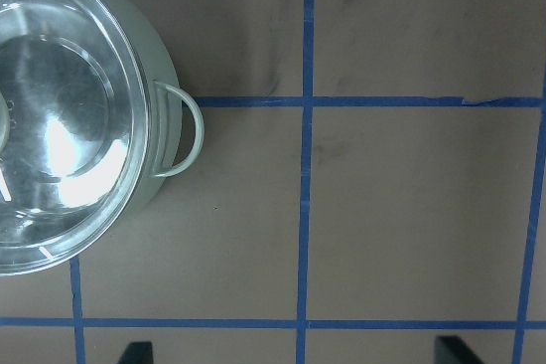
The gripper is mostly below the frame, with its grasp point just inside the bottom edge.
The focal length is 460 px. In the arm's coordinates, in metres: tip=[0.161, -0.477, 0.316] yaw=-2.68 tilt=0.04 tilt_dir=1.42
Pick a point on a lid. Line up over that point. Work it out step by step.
Lid: pixel (65, 139)
Spot straight below the gripper: (274, 196)
Error right in the picture ≈ -0.194 m
Error up in the picture ≈ 0.064 m
Picture right, in the arm's axes = (cos(yaw), sin(yaw)) = (cos(-2.68), sin(-2.68)) = (-0.895, -0.445)
Picture up, in the arm's axes = (-sin(yaw), cos(yaw)) = (0.445, -0.895)
Move = error right × picture right + error up × picture up = -0.194 × (-0.895, -0.445) + 0.064 × (0.445, -0.895) = (0.202, 0.029) m
New position = tip + move = (0.161, -0.477) + (0.202, 0.029) = (0.363, -0.448) m
Distance to move = √(0.202² + 0.029²) = 0.204 m
Lined up to begin with (within 0.02 m)? 0.204 ≥ 0.02, so no
